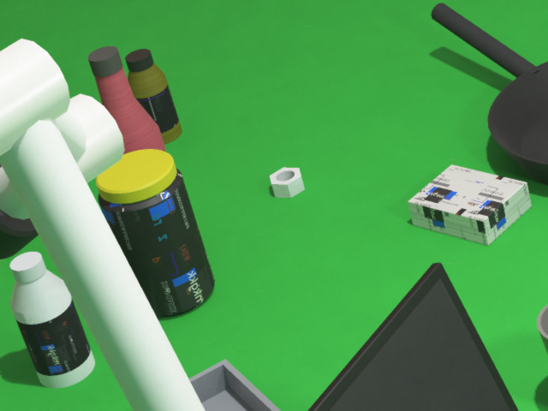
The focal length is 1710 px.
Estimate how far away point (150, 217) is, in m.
1.584
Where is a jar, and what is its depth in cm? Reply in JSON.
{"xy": [157, 230], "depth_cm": 159.2}
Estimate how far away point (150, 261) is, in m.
1.608
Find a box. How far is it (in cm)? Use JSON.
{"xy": [469, 204], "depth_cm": 163.5}
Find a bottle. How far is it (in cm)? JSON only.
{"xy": [49, 324], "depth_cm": 155.5}
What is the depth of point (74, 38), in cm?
226.7
